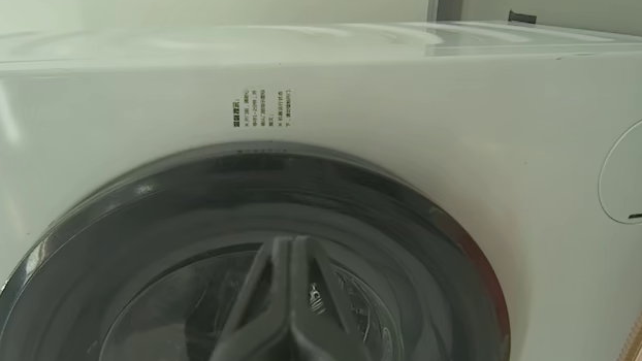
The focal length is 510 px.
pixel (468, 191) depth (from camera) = 46.5 cm
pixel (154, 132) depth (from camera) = 40.9 cm
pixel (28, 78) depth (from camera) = 38.5 cm
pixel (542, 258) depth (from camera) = 49.8 cm
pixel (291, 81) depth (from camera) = 41.5 cm
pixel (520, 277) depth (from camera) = 50.1 cm
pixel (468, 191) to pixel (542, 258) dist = 11.3 cm
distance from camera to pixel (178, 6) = 99.8 cm
